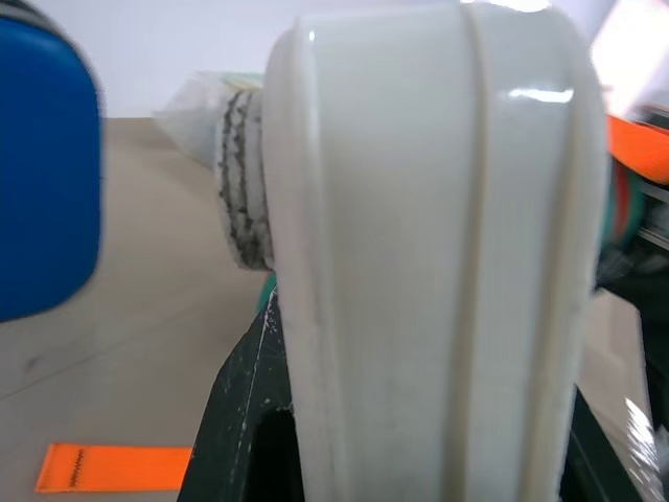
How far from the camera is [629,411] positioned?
419 mm

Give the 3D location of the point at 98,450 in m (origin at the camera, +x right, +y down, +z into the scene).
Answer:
(-0.135, 0.114, 0.233)

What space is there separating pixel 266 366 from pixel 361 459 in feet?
0.07

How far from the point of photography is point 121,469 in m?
0.23

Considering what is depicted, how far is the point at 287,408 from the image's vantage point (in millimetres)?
60

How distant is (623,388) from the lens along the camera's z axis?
0.45 meters

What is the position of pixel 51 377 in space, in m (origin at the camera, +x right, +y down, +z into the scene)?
(-0.182, 0.080, 0.262)

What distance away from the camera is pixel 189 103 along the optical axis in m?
0.55

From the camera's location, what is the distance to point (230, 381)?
66 mm

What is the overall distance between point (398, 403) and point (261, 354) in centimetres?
2.4

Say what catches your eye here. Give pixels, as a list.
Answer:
- white box (439, 210)

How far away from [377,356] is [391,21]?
0.05 m

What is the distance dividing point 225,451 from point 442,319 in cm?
3.5

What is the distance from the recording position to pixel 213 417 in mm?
61

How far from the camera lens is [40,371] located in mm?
262
